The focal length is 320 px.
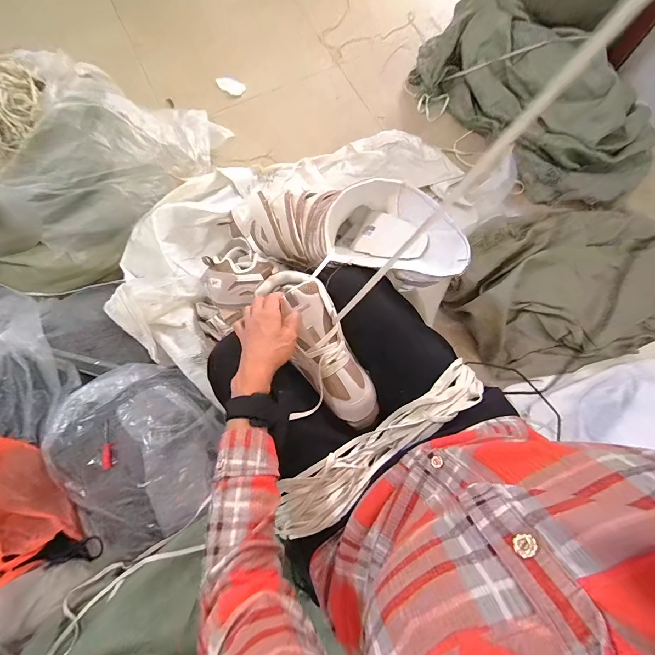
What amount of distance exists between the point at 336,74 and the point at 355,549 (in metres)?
1.34

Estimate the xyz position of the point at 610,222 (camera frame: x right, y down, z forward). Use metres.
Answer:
(0.786, -0.292, 0.901)

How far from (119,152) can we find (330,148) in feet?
2.00

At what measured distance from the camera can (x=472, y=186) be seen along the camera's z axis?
2.893ft

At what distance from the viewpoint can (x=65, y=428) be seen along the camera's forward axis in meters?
0.65

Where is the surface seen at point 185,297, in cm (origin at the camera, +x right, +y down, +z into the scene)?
(-33.9, -7.1, 77.4)

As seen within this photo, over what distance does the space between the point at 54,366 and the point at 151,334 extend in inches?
8.64

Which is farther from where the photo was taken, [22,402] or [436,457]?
[22,402]

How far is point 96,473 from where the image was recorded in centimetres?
63.1

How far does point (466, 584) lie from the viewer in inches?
6.98

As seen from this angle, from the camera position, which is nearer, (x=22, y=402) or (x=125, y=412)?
(x=125, y=412)

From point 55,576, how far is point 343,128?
1343 mm

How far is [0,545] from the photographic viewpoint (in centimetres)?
60.9

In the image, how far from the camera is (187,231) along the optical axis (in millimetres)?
823

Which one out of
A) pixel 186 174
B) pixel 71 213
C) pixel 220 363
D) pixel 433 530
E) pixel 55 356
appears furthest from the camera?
pixel 186 174

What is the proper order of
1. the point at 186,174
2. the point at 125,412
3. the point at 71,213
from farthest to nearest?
the point at 186,174, the point at 71,213, the point at 125,412

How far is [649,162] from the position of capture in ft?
3.21

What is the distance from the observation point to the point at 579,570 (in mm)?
163

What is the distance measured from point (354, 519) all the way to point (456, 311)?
56.9 cm

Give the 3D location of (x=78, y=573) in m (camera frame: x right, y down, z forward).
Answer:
(-0.482, 0.476, 0.627)

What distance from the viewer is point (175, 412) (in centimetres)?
67.3

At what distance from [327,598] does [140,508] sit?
1.359 ft

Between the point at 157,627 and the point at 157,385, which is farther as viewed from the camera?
the point at 157,385
